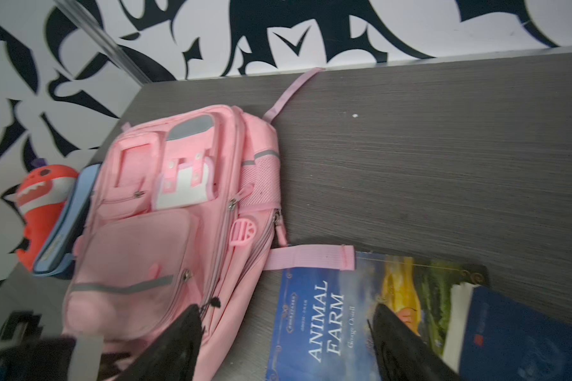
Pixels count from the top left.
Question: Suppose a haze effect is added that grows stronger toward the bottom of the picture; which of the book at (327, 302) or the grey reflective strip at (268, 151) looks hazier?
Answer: The book.

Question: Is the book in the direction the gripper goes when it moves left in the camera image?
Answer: No.

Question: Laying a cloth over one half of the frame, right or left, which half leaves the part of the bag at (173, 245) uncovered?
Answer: Right.

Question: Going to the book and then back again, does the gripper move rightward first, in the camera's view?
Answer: Yes.

